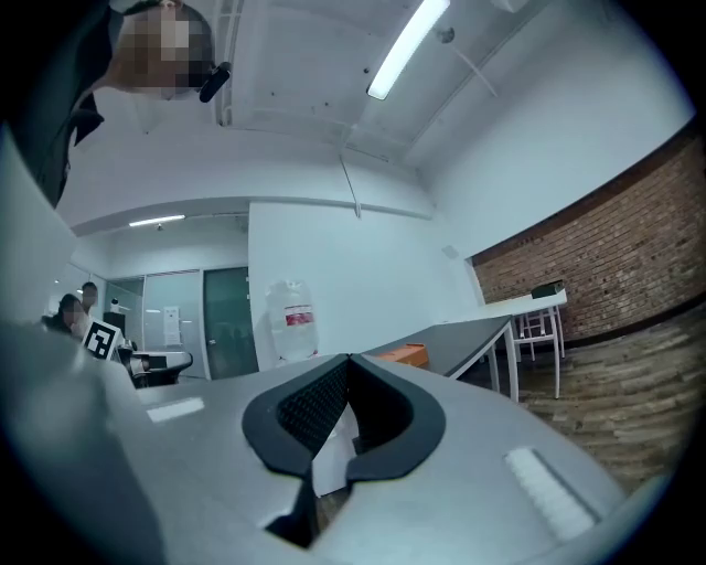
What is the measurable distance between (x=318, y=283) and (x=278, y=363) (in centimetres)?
62.6

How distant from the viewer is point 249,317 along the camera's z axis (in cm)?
257.9

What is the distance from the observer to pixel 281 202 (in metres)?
1.318

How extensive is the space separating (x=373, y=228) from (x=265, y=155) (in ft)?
4.442

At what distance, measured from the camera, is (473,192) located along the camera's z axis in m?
1.615

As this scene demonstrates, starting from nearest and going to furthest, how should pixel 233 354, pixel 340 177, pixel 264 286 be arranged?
pixel 264 286 → pixel 340 177 → pixel 233 354

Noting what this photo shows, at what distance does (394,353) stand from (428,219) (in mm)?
1969

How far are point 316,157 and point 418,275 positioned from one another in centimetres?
171.0

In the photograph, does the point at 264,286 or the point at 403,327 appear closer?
the point at 264,286

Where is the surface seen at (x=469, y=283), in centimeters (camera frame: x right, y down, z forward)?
(143.5, 6.3, 180.2)

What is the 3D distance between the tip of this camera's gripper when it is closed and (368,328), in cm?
123.2

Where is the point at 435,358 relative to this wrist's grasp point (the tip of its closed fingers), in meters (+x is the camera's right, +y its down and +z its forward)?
(0.398, 0.327, 0.591)

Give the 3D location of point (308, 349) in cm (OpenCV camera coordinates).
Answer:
(-23.3, 37.7, 82.6)

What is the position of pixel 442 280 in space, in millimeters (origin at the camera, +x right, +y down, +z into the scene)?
(1059, 34, 1812)

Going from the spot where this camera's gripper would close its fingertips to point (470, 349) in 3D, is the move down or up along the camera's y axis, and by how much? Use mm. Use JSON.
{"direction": "down", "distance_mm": 276}

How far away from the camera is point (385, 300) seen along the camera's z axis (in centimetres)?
142.0

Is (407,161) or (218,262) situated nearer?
(407,161)

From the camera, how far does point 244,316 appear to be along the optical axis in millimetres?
2546

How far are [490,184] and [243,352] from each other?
420.7 centimetres

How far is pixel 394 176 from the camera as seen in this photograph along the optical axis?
202.4 cm

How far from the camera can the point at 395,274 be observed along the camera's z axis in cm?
155.1

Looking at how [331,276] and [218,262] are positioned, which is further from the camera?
[218,262]

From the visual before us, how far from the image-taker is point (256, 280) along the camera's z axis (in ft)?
3.482

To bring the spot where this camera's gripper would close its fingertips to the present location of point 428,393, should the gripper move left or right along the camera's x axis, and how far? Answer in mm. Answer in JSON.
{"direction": "right", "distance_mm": 42}

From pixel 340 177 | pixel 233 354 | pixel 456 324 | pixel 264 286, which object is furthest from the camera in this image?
pixel 233 354

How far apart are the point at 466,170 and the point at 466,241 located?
90.6 centimetres

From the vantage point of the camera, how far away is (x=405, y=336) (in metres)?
1.389
